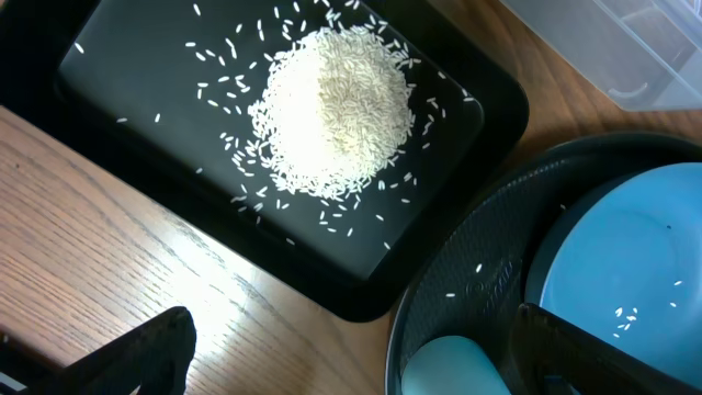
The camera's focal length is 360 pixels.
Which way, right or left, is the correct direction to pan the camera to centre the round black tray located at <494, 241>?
right

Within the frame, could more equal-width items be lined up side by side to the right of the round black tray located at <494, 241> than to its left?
no

